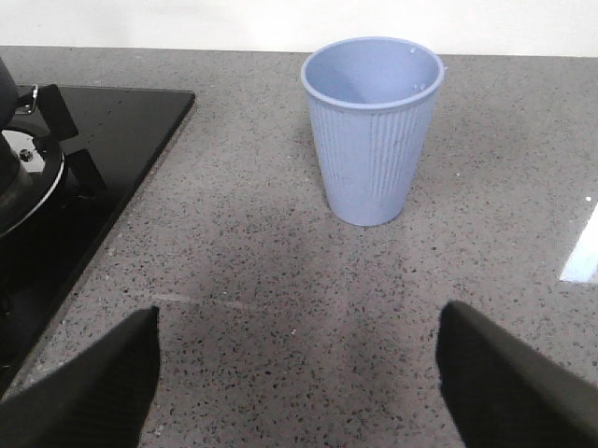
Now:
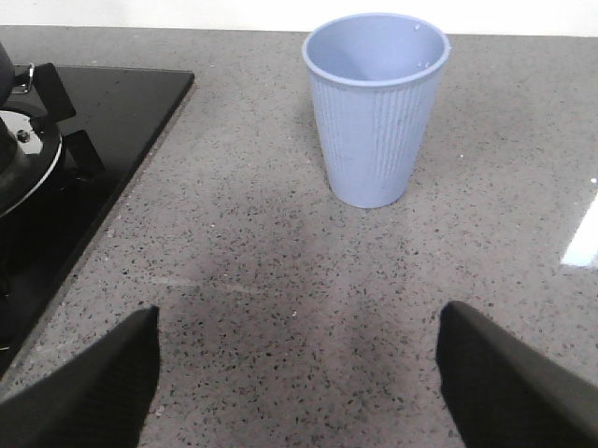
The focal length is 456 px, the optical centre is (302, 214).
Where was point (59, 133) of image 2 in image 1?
[61, 152]
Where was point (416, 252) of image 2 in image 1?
[414, 270]
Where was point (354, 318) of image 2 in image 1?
[353, 336]
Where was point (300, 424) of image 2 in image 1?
[299, 443]
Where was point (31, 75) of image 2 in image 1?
[35, 95]
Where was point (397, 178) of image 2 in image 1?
[394, 197]
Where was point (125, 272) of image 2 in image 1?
[126, 290]
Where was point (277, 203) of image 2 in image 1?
[277, 221]
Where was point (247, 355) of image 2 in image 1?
[246, 373]
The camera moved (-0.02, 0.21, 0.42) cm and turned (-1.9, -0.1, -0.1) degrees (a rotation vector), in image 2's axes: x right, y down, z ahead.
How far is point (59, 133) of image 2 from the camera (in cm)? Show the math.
Same point in image 1: (61, 152)
Lens distortion: small
Without the rotation = (61, 152) rotated by (1.9, 0.1, 0.1) degrees = (61, 136)
Shift in y = 136 - 133 = 3 px, too small to triangulate
Depth by eye: about 39.6 cm
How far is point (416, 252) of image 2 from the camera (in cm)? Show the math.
Same point in image 1: (414, 270)
Lens distortion: small
Without the rotation = (414, 270) rotated by (1.9, 0.1, 0.1) degrees = (414, 255)
Shift in y = 255 - 252 = 3 px, too small to triangulate
Depth by eye: about 30.0 cm
